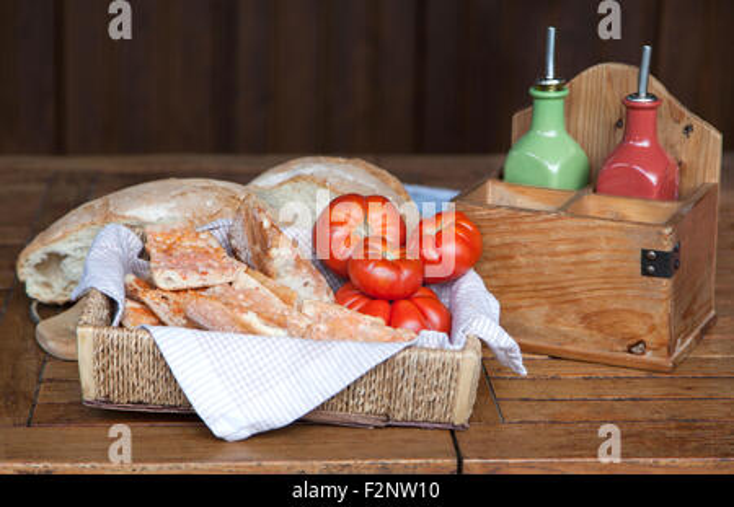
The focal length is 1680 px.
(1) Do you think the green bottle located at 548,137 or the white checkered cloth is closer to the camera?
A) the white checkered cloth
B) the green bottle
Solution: A
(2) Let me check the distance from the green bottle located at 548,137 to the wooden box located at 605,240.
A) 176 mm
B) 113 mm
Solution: B
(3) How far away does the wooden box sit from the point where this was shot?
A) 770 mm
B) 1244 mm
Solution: B
